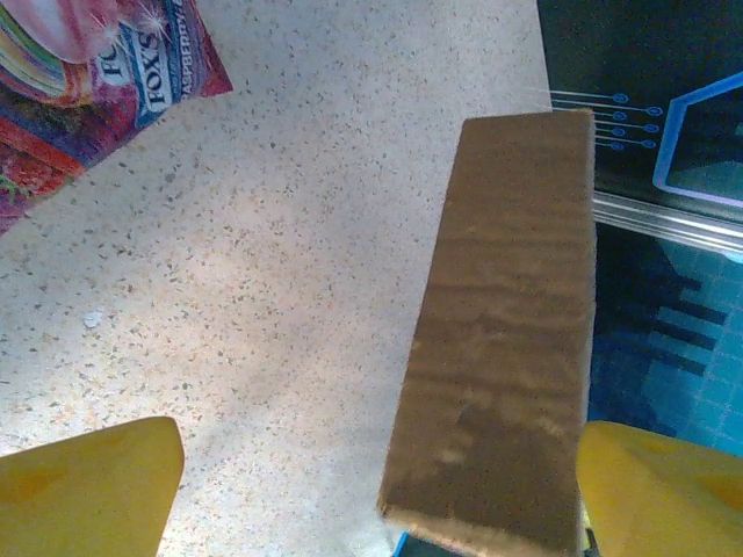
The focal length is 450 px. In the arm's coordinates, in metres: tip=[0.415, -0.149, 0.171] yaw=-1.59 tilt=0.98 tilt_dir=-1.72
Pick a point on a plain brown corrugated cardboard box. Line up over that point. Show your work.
Plain brown corrugated cardboard box: at (481, 482)
Spot straight below the gripper: (35, 240)
Gap right in the image: about 0.019 m
Gap up in the image: about -0.024 m
Image right, in the arm's axes = (cos(yaw), sin(yaw)) = (cos(-1.59), sin(-1.59)) = (-0.019, -1.000)
Image up, in the arm's axes = (-sin(yaw), cos(yaw)) = (1.000, -0.019)
Move = gap right * image right + gap up * image up = 0.019 * (-0.019, -1.000) + (-0.024) * (1.000, -0.019) = (-0.024, -0.019) m
Goal = tip + move = (0.415, -0.149) + (-0.024, -0.019) = (0.391, -0.168) m
Length of the move = sqrt((-0.024)^2 + (-0.019)^2) = 0.031 m
Lined up already (within 0.02 m)? 0.031 >= 0.02, so no
